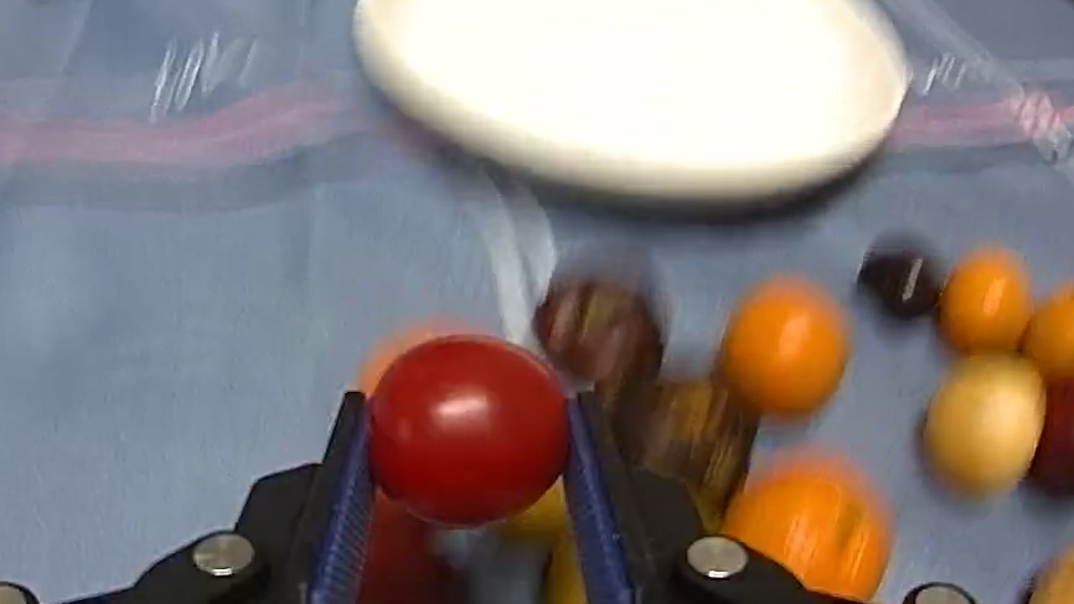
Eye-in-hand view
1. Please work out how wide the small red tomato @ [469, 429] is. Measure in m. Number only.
0.029
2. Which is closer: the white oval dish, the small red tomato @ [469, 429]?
small red tomato
